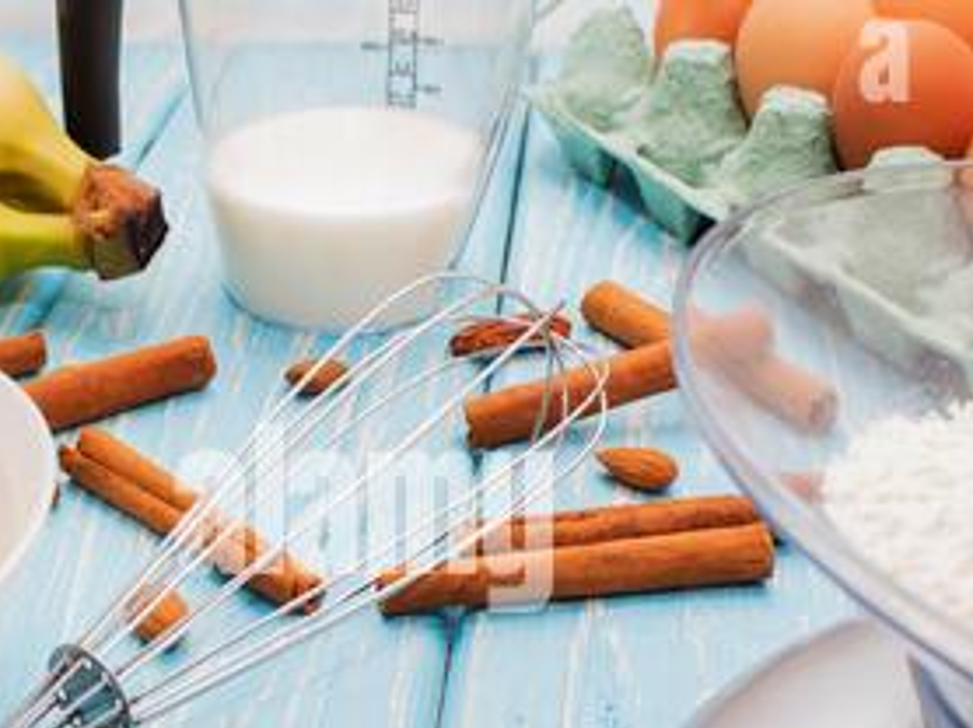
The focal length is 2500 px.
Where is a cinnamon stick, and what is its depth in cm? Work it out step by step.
Location: (589, 572)
Edges: (383, 600), (771, 551)
Apparent size = sqrt((771 - 383)**2 + (600 - 551)**2) = 391 px
Real size ~ 7.8 cm
Depth = focal length * real size / apparent size = 2500 * 7.8 / 391 = 49.9 cm
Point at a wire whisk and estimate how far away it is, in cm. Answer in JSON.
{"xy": [222, 519], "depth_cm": 51.4}
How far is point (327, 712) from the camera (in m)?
0.477
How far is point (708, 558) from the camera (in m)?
0.500
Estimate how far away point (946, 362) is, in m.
0.455
